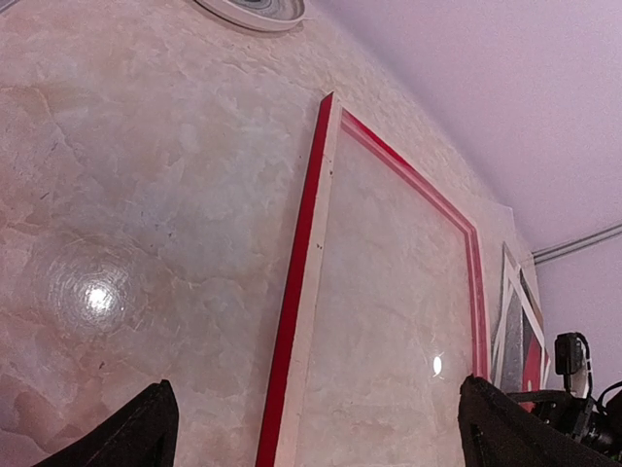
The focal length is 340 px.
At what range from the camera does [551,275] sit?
33.39 inches

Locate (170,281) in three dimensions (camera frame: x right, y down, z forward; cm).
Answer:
(-8.5, 2.9, 19.3)

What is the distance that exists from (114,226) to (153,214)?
2.7 cm

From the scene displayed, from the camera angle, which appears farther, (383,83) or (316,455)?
(383,83)

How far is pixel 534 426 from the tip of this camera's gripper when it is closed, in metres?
0.062

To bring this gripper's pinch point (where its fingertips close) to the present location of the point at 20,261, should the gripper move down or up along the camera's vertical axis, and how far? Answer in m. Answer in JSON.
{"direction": "up", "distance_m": 0.036}

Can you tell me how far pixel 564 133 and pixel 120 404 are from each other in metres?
0.802

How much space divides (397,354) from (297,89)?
286 mm

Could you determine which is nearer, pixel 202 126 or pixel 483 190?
pixel 202 126

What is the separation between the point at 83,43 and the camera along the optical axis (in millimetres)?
190

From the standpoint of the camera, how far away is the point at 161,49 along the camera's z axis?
239 millimetres

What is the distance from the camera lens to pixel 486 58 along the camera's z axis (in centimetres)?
48.5

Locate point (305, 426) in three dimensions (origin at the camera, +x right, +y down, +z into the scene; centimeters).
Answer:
(-0.4, 13.6, 21.8)

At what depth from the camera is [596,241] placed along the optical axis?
0.758 m

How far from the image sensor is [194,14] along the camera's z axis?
10.89 inches

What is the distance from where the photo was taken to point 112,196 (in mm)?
183

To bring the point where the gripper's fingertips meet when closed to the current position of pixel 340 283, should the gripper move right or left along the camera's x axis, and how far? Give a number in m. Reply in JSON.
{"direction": "right", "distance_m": 0.023}

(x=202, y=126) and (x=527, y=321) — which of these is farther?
(x=527, y=321)

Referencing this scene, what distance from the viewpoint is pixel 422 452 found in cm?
28.7

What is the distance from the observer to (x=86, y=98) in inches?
7.29

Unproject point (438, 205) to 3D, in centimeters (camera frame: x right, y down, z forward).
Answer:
(17.9, -4.0, 46.1)

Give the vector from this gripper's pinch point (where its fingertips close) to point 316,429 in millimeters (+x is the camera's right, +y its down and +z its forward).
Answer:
(2, 91, 128)

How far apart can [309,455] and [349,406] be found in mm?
55

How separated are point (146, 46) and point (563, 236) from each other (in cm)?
104.5

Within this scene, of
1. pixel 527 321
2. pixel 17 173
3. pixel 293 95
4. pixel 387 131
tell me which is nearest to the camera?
pixel 17 173

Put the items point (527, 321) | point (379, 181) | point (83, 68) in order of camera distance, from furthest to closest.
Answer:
1. point (527, 321)
2. point (379, 181)
3. point (83, 68)

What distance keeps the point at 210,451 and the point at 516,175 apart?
777mm
